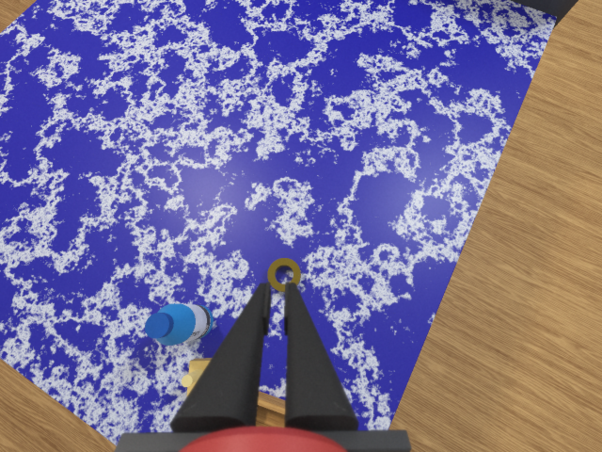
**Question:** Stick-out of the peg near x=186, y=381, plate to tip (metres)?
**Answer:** 0.05

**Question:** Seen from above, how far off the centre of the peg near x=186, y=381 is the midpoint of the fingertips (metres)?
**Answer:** 0.18

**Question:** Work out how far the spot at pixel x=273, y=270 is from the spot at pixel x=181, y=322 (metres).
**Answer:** 0.16

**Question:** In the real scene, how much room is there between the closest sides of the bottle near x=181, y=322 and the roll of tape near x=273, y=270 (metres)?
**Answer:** 0.11

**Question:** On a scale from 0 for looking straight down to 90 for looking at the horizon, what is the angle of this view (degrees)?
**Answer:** 17

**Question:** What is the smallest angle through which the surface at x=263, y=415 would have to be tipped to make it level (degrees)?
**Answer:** 0

